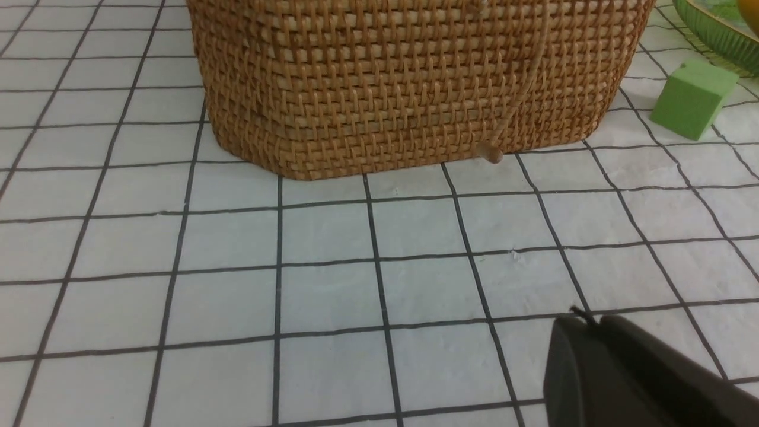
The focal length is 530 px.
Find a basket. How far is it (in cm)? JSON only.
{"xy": [415, 77], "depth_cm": 27.1}
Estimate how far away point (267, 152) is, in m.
0.291
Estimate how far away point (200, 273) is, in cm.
25.3
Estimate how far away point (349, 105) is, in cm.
27.2
